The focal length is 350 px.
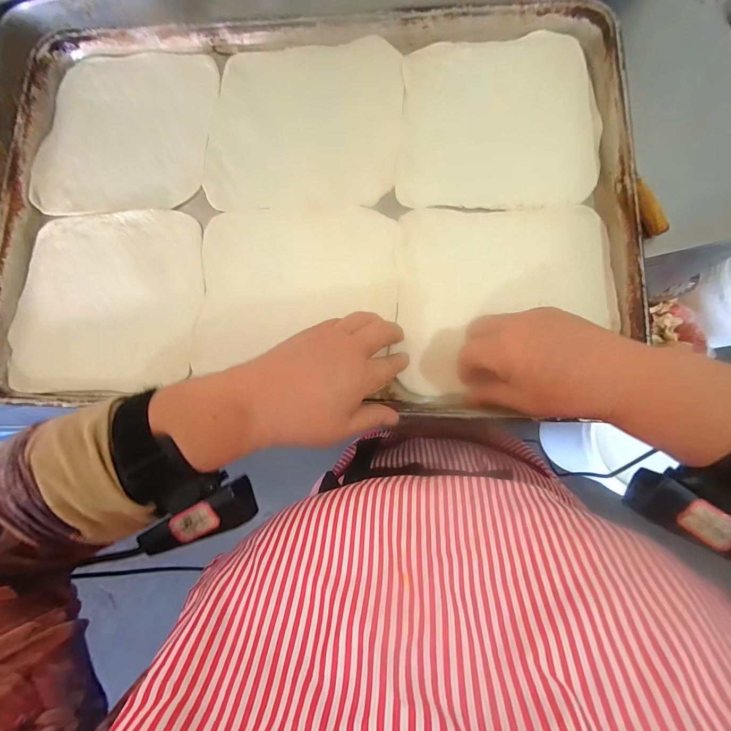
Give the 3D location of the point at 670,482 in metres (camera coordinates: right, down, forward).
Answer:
(0.183, 0.070, 0.210)

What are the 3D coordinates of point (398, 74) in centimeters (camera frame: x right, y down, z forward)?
(3.4, -29.9, 36.0)

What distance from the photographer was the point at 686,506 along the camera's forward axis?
0.206 metres

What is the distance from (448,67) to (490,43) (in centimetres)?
5.3

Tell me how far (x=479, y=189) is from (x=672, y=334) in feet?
3.525

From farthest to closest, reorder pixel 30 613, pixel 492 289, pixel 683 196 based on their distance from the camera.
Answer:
pixel 683 196
pixel 492 289
pixel 30 613

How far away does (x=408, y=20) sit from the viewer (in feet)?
1.171

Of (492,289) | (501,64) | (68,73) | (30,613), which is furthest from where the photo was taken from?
(68,73)

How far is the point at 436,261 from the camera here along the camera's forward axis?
0.329 metres

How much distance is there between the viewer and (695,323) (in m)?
1.013

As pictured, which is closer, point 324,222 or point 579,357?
point 579,357

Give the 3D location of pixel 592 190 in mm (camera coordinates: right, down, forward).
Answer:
(212, -164, 328)

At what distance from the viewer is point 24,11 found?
19.57 inches

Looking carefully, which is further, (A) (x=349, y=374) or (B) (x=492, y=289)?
(B) (x=492, y=289)

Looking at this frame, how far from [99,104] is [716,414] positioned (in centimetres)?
61.7

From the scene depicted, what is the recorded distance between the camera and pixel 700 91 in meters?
0.542

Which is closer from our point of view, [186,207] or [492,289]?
[492,289]

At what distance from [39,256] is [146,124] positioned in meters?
0.182

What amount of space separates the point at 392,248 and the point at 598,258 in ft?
0.615

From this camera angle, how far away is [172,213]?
358 mm

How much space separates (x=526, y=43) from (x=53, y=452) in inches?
20.82

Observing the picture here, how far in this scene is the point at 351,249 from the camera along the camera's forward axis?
33.9 cm

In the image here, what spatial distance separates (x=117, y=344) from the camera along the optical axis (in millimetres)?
345
